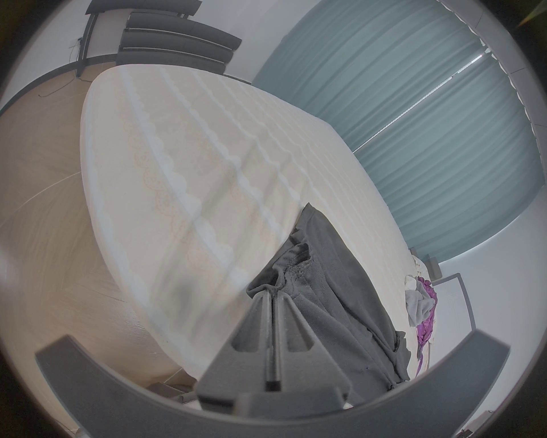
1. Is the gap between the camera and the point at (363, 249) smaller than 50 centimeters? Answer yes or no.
yes
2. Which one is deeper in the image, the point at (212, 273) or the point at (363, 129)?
the point at (363, 129)
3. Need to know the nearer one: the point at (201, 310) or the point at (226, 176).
the point at (201, 310)
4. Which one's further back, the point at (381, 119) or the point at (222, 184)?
the point at (381, 119)
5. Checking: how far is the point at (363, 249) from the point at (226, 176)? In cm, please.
35.2 centimeters
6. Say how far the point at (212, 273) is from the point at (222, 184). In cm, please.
9.5 centimeters
